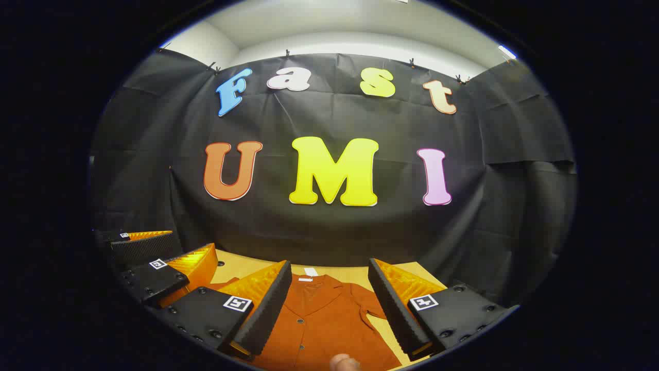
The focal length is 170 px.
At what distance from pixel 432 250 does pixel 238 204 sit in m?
0.760

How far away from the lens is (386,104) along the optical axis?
475mm

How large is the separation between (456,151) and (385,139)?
1.022 ft

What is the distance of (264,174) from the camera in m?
0.491

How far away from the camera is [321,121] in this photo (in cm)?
47.6

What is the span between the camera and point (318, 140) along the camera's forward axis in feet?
1.572

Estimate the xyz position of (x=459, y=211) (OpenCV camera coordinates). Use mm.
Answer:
(524, 102, 519)

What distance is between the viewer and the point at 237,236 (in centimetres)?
49.9

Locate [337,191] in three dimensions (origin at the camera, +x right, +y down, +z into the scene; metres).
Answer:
(0.021, 0.008, 0.497)

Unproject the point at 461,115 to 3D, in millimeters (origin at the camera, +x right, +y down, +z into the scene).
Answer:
(562, -363, 472)

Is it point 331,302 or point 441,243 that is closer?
point 331,302

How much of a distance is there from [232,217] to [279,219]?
6.83 inches

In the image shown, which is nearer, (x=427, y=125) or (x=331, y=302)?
(x=331, y=302)

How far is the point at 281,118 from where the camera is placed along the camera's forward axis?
467 millimetres

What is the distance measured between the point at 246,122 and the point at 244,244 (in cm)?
48.0

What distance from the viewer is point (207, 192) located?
1.519ft

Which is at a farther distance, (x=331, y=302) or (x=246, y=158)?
(x=246, y=158)

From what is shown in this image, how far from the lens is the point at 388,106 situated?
1.562 feet

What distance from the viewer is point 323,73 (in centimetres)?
45.2

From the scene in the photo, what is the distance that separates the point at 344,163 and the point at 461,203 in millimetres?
510

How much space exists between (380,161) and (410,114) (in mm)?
238
